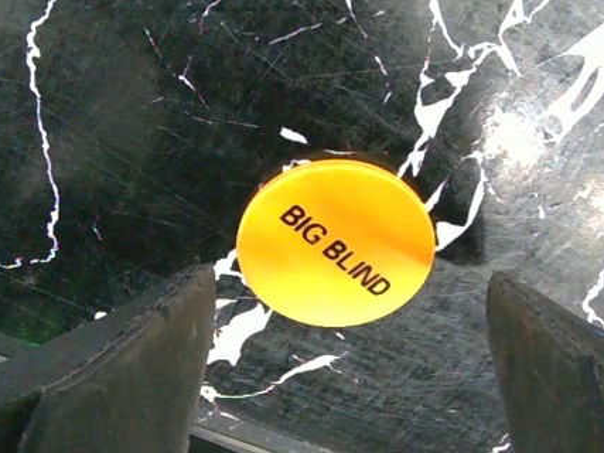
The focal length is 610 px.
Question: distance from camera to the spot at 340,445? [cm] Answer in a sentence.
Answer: The spot at 340,445 appears at a camera distance of 19 cm.

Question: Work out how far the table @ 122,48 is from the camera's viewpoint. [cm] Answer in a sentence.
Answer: The depth at the table @ 122,48 is 13 cm.

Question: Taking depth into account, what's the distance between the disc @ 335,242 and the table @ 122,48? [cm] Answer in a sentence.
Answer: In the real scene, the disc @ 335,242 and the table @ 122,48 are separated by 6 cm, point to point.

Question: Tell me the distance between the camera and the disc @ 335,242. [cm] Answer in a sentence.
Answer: The camera is separated from the disc @ 335,242 by 15 cm.

